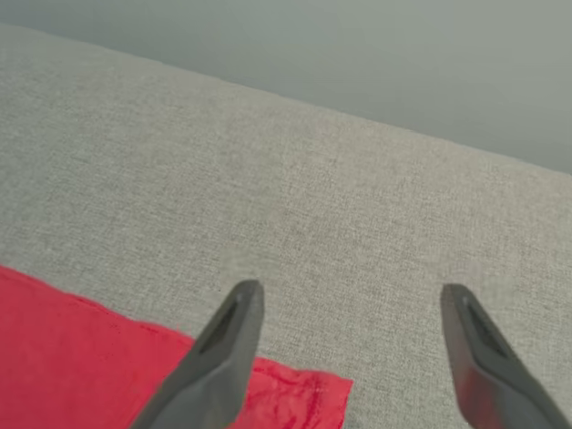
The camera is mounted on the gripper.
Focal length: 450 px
**How much further from the lens than the spot at pixel (201, 285) is the spot at pixel (547, 175)?**
Depth difference is 8.0 centimeters.

**Compute the depth of the spot at pixel (298, 161) in camera coordinates.**
Close to 29.9 centimeters.

**How far does the camera sit from the spot at pixel (440, 250)?**
I'd estimate 25.8 centimeters.

**How far away from the viewer does the spot at pixel (305, 200) sit?**
Somewhere near 27.6 centimeters.

**What is the true 3D distance from the spot at pixel (440, 250) to the spot at pixel (547, 175)?**
12.7 centimeters or so.

